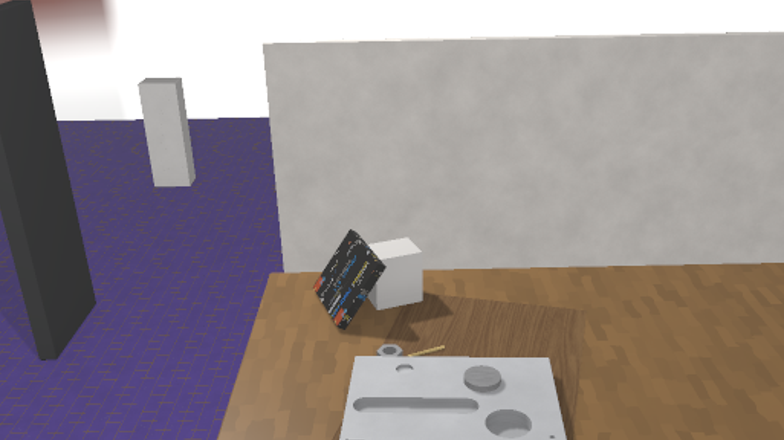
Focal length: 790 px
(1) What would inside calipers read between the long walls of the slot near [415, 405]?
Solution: 26 millimeters.
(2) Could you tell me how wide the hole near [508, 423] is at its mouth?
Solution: 45 millimeters.
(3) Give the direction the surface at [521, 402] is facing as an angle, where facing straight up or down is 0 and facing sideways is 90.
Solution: 1 deg.
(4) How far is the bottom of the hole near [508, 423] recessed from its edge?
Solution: 15 millimeters.
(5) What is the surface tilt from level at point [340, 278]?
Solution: 53 deg.
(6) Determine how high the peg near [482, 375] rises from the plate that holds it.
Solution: 7 millimeters.
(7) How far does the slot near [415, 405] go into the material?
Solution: 9 millimeters.
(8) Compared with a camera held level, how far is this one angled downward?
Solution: 23 deg.
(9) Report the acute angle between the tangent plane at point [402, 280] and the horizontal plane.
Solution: 90 deg.
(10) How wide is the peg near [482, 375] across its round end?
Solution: 38 millimeters.
